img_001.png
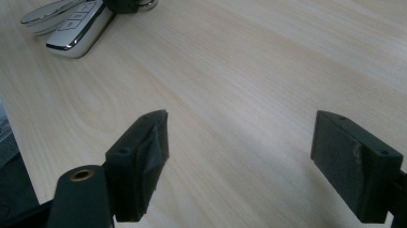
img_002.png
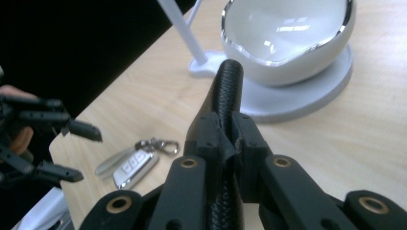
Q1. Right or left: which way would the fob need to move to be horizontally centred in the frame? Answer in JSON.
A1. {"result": "right"}

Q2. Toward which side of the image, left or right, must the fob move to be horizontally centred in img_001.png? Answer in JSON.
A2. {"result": "right"}

